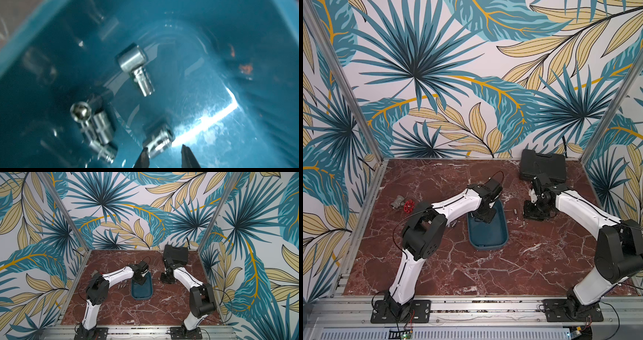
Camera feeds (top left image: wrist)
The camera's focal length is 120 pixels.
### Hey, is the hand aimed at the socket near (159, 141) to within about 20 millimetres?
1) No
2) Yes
2

